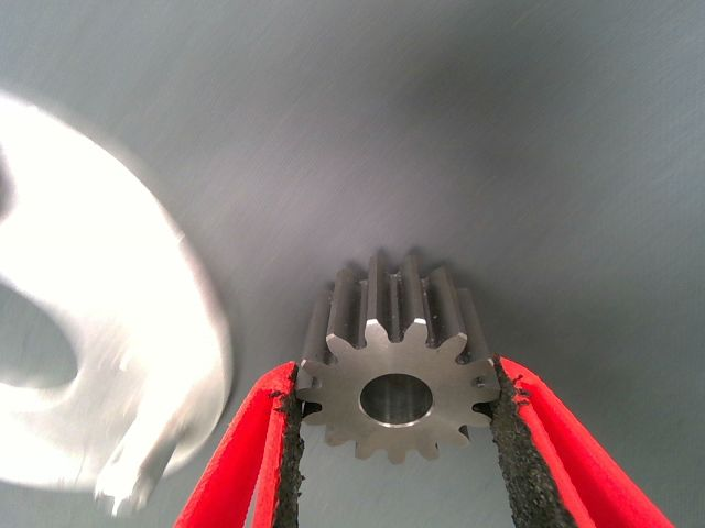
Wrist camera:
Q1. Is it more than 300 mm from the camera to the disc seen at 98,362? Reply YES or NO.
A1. NO.

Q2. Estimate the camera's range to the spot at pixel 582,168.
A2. The scene depth at the spot at pixel 582,168 is 92 mm.

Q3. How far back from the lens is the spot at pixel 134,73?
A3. The picture puts the spot at pixel 134,73 at a depth of 89 mm.

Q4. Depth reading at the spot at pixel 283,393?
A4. Seen from the camera, the spot at pixel 283,393 lies at a depth of 82 mm.

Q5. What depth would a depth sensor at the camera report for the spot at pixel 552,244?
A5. In this image, the depth of the spot at pixel 552,244 is roughly 102 mm.

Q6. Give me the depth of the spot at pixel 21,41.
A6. Relative to the camera, the spot at pixel 21,41 sits at a depth of 87 mm.

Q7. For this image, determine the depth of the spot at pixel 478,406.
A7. Seen from the camera, the spot at pixel 478,406 lies at a depth of 91 mm.

